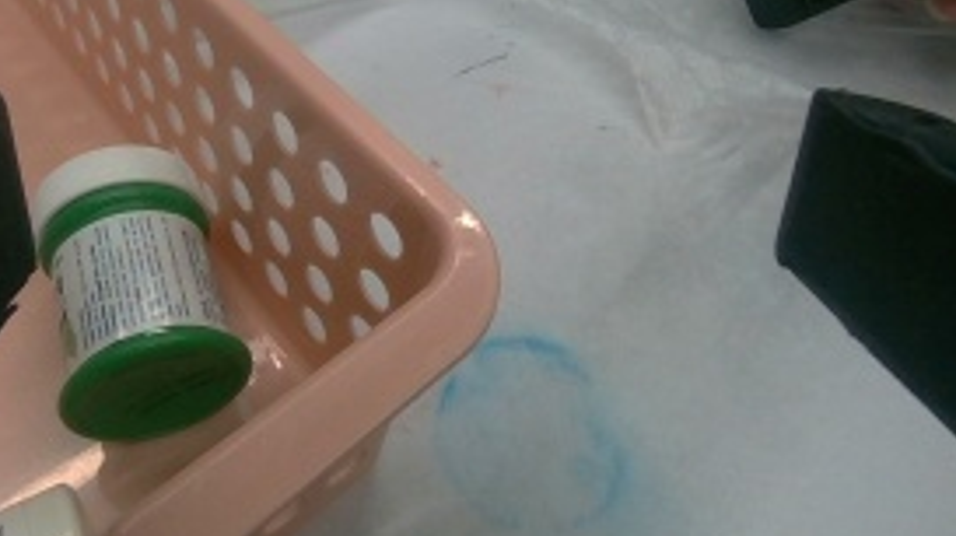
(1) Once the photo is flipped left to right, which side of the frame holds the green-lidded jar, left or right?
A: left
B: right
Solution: B
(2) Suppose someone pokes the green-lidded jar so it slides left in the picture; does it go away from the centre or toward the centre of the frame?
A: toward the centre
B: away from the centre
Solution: B
